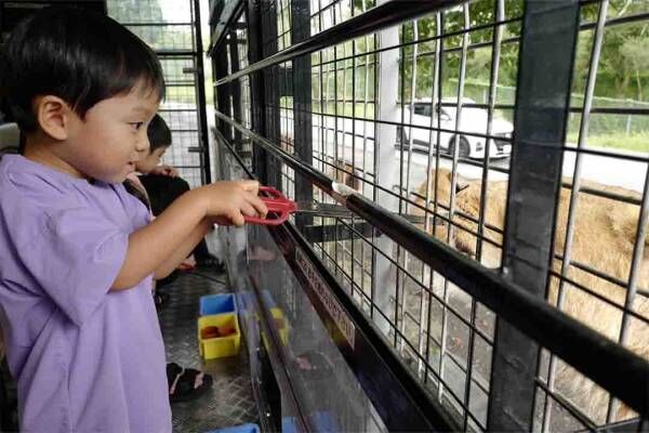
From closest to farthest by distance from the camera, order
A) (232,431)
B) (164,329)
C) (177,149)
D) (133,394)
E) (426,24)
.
1. (133,394)
2. (426,24)
3. (232,431)
4. (164,329)
5. (177,149)

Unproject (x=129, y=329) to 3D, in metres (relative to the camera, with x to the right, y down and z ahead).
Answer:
(-0.37, 0.21, 0.89)

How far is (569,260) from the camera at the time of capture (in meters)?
0.57

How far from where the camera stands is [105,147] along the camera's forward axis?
0.76 m

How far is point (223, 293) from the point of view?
2.86 m

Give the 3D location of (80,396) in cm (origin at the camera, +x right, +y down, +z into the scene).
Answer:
(-44, 33, 86)

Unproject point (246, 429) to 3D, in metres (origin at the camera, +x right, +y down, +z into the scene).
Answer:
(-0.26, 0.72, 1.59)

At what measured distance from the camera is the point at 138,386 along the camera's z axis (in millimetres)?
929

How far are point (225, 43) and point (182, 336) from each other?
1.93m

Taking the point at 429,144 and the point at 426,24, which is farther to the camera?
the point at 426,24

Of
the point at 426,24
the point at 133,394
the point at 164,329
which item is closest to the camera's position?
the point at 133,394

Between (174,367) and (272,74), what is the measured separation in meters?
1.35

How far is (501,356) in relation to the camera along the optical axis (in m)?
0.42

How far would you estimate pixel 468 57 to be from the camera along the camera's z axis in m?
1.01

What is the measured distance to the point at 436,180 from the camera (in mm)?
841

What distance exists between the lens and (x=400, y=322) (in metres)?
1.18

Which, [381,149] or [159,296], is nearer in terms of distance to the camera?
[381,149]

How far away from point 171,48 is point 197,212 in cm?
359

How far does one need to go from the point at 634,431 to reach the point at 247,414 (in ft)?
5.81

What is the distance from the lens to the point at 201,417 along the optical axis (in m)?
1.90

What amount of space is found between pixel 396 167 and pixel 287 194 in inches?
17.4

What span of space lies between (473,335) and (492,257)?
30.2 inches

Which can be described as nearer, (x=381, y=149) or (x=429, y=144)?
(x=429, y=144)
